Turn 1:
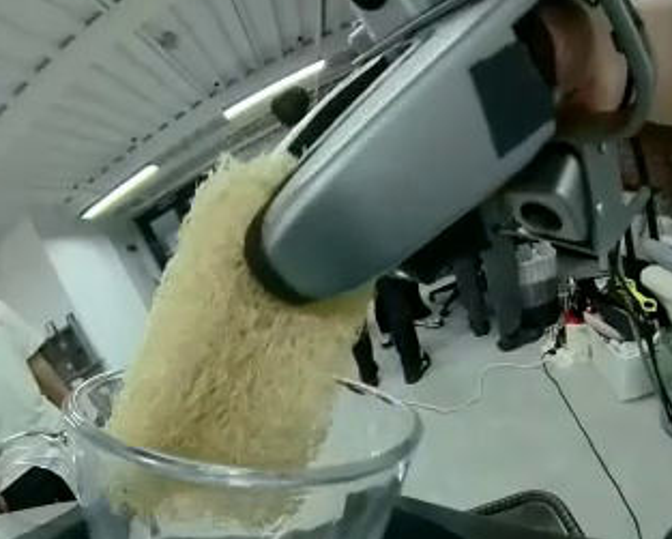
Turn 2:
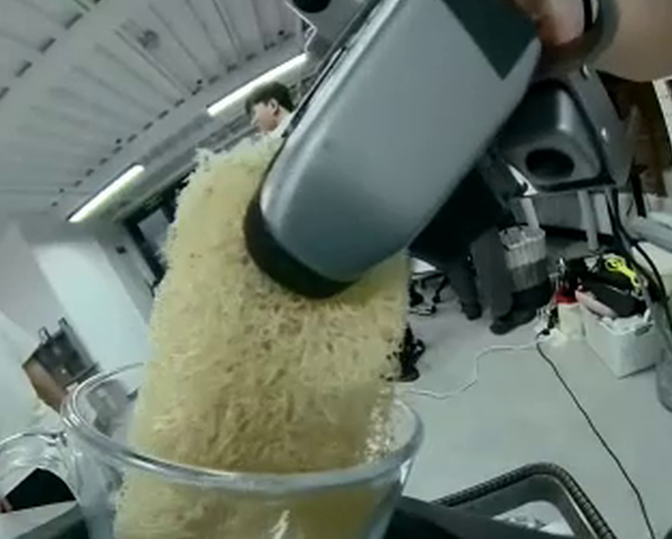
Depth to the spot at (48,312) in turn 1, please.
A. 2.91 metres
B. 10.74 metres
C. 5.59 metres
A.

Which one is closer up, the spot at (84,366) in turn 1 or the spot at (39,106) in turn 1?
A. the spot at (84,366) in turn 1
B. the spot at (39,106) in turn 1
B.

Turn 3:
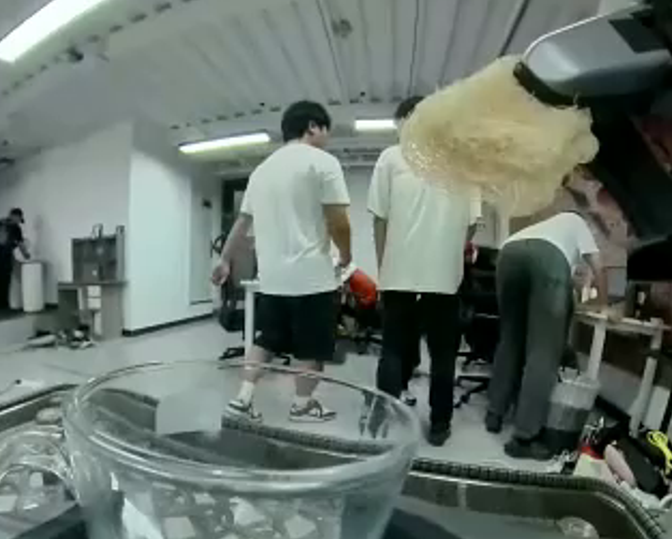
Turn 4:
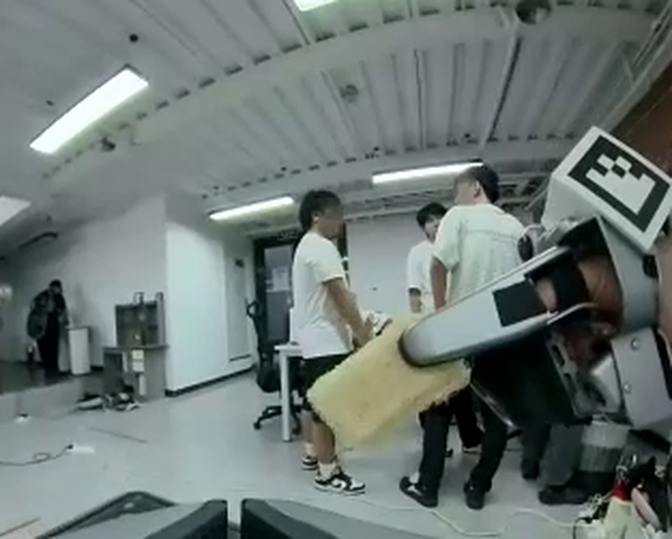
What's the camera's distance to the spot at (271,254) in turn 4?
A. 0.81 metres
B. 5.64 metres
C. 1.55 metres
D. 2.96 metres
B.

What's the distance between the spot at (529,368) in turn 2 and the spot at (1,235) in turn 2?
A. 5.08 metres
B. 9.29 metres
A.

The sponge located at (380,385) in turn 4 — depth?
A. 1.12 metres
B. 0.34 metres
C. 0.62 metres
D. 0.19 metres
D.

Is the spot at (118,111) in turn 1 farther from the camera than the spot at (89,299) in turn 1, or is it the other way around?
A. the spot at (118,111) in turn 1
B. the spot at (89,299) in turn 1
B.

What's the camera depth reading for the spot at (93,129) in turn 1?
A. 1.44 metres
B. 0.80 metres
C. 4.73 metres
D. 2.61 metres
D.

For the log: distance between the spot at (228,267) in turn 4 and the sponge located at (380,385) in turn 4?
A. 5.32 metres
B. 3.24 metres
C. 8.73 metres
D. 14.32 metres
A.

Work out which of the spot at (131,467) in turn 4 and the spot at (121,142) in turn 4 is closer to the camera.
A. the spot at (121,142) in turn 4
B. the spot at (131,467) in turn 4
B.

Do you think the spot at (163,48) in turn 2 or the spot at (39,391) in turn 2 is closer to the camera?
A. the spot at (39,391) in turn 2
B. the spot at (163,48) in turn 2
A.

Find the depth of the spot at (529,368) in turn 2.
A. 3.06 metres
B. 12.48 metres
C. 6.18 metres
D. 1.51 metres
D.

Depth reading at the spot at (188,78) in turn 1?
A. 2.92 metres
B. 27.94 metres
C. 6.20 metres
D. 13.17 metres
A.

